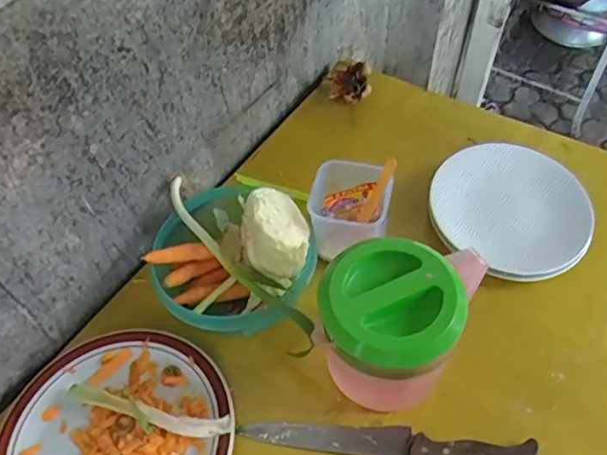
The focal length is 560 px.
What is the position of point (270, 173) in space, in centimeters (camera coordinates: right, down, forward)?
(-5.0, -8.3, 85.0)

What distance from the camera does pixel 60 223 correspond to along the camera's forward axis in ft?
1.978

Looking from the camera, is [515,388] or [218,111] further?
[218,111]

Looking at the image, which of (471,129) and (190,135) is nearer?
(190,135)

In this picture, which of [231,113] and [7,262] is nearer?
[7,262]

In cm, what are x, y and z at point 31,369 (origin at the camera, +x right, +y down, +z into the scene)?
(-31.8, 16.6, 66.0)

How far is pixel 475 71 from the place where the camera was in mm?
1412

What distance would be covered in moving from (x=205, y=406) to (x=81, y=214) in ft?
0.825

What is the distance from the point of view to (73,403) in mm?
625

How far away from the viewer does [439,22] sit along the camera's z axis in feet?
3.764

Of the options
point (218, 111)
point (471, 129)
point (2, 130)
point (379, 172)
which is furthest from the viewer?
point (471, 129)

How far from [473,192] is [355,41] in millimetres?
485

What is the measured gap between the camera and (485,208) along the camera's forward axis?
72.5 cm

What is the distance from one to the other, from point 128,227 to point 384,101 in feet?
1.482

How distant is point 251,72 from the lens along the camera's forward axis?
2.622 feet

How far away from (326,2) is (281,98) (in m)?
0.174

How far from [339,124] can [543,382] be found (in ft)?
1.618

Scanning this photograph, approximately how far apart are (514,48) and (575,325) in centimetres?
207.5

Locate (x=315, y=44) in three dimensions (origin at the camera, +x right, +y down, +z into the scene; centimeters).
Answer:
(2.0, -31.2, 94.8)

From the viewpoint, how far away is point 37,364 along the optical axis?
664 mm

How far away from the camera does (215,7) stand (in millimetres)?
670

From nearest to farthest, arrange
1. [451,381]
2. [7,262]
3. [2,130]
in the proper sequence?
[2,130] → [7,262] → [451,381]

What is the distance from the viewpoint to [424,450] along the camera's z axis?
567 mm
